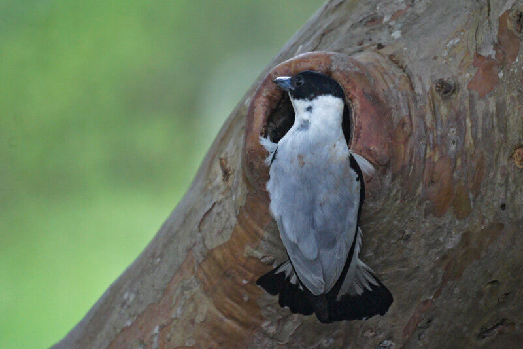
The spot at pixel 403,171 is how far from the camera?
60.1 cm
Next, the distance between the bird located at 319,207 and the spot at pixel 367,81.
9.3 cm
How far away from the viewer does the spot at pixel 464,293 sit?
64.9 cm
